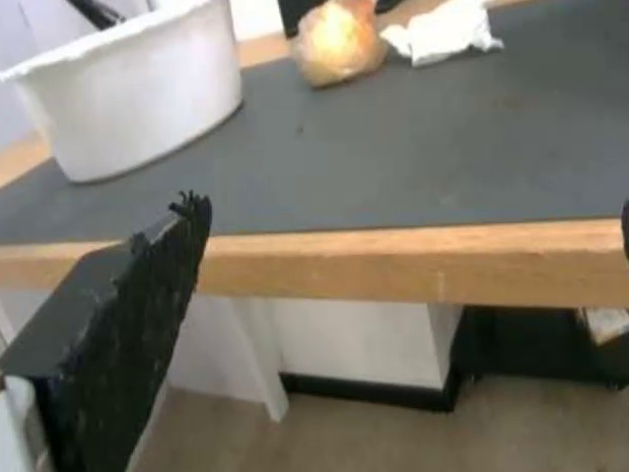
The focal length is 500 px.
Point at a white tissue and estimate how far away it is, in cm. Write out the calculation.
Position in the image: (456, 26)
Endpoints: (382, 37), (487, 14)
Span in the image = sqrt((487 - 382)**2 + (37 - 14)**2) = 107 px
Actual span ~ 10.3 cm
Depth = focal length * actual span / span in the image = 500 * 10.3 / 107 = 48.1 cm
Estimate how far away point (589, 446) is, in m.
1.045
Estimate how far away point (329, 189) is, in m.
0.308
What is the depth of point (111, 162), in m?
0.458
